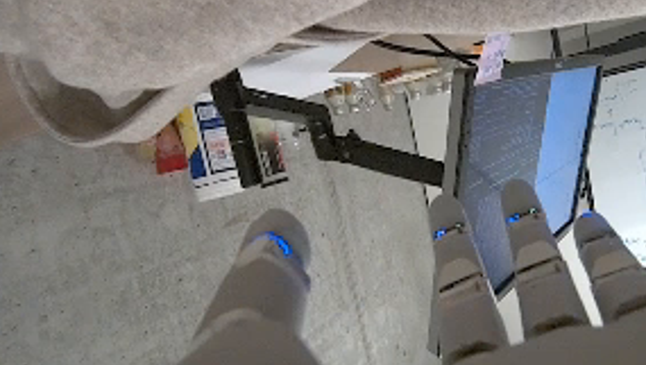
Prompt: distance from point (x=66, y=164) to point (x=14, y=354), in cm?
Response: 35.5 centimeters

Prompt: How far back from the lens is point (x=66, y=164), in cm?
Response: 118.4 centimeters

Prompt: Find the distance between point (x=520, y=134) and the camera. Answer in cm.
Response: 74.7 centimeters

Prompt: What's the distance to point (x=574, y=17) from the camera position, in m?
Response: 0.273 meters

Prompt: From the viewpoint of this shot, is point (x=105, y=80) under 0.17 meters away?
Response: no

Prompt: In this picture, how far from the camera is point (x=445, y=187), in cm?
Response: 61.9 centimeters

